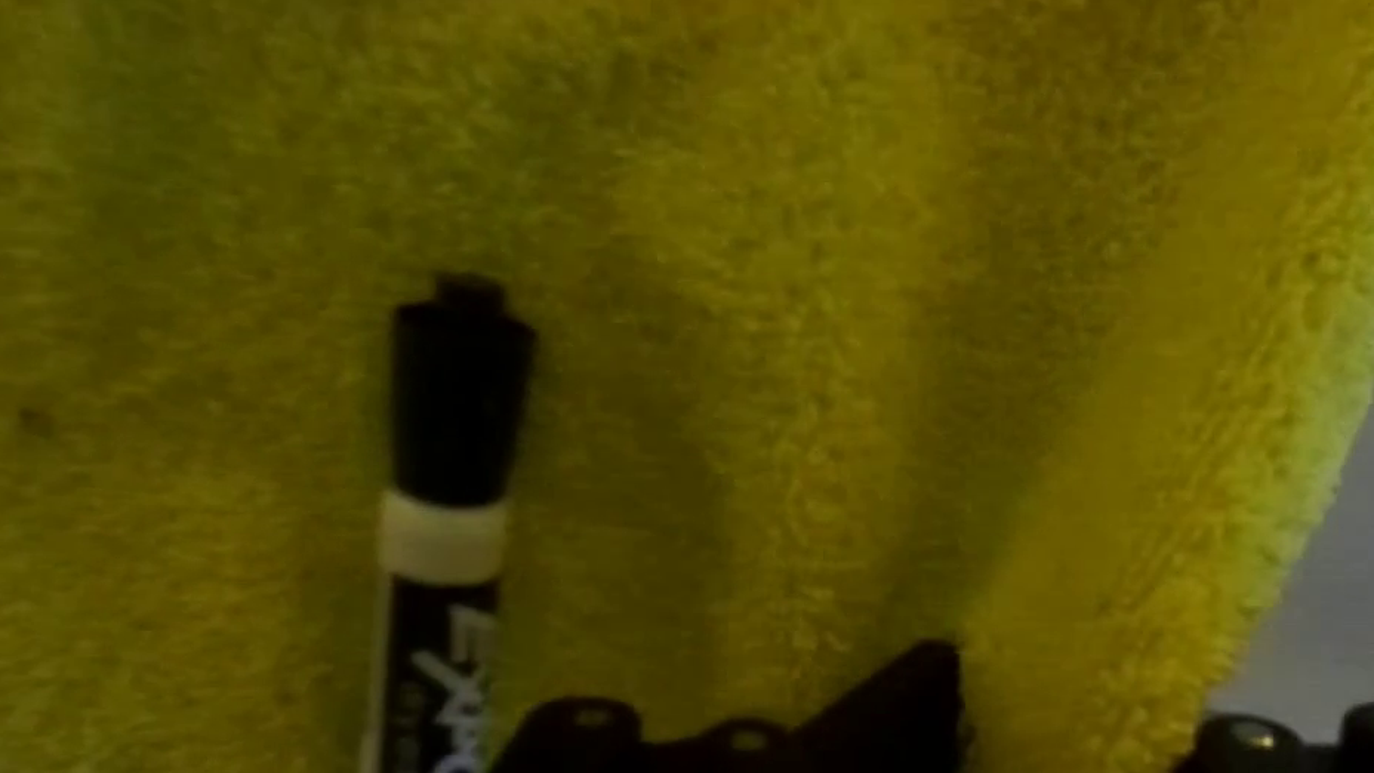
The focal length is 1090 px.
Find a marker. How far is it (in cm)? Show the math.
Position in the image: (441, 628)
Edge pixels: (383, 599), (497, 607)
Span in the image = sqrt((497 - 383)^2 + (607 - 599)^2) = 114 px
True span ≈ 1.5 cm
Depth = focal length * true span / span in the image = 1090 * 1.5 / 114 = 14.3 cm
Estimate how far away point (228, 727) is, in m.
0.156
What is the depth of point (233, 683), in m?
0.154
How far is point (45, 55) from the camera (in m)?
0.124
